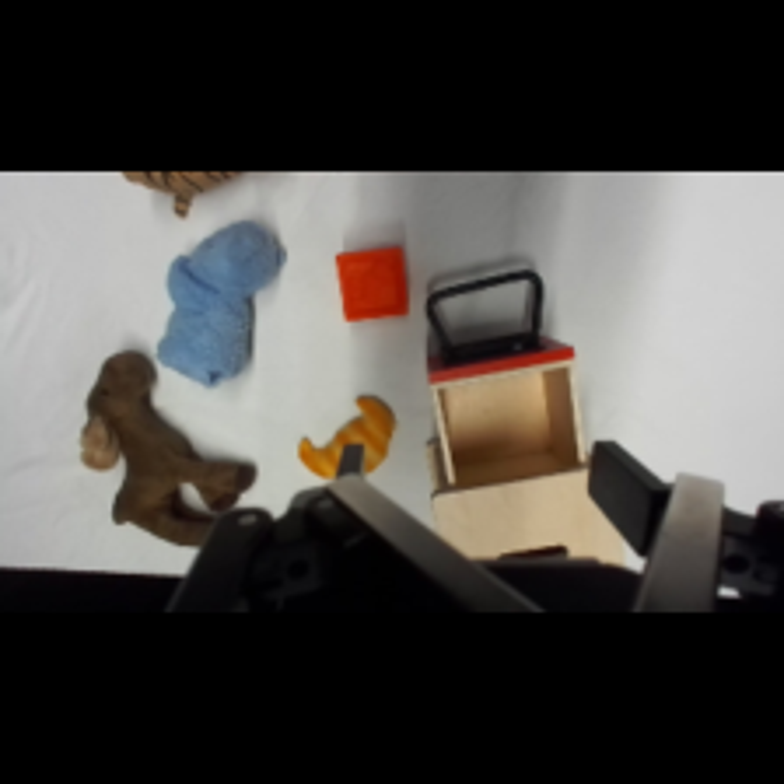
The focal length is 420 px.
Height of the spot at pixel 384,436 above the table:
1.7 cm.
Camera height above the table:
42.5 cm.
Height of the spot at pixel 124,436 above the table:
1.7 cm.
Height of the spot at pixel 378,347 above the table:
0.0 cm.
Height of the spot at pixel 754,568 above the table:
33.9 cm.
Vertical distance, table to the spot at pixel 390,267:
5.0 cm.
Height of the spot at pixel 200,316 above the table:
5.3 cm.
